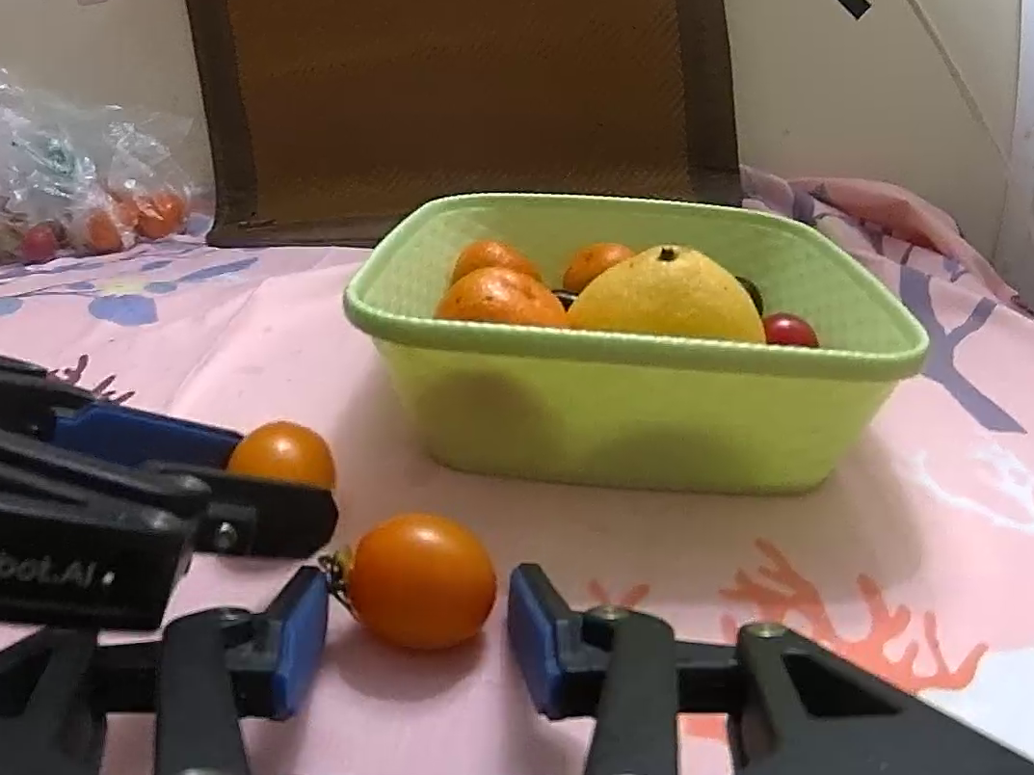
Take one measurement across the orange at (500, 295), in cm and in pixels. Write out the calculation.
Actual span ≈ 3.1 cm
Endpoints: (447, 292), (558, 300)
Span in pixels = √((558 − 447)² + (300 − 292)²) = 111 px
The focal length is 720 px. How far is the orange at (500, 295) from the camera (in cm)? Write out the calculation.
Depth = focal length × actual span / span in pixels = 720 × 3.1 / 111 = 20.1 cm
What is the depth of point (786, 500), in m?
0.193
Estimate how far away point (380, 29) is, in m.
0.452
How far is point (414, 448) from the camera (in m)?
0.230
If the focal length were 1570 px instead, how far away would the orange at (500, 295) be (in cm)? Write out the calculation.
Depth = focal length × actual span / span in pixels = 1570 × 3.1 / 111 = 43.8 cm
